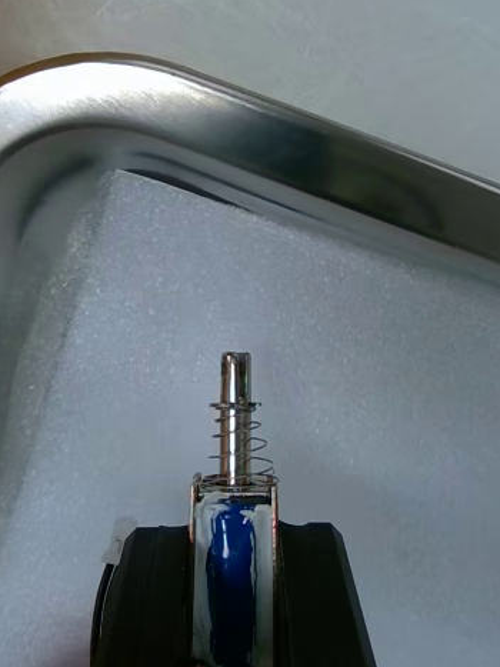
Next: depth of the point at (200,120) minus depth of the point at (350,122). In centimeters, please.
-3 cm.

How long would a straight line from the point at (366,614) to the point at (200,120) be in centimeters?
13 cm.

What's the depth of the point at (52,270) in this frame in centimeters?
12 cm.

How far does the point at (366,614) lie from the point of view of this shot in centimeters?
15 cm.

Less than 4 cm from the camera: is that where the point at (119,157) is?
No.

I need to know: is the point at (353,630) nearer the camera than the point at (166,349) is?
Yes.

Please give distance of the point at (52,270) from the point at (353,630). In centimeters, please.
9 cm.

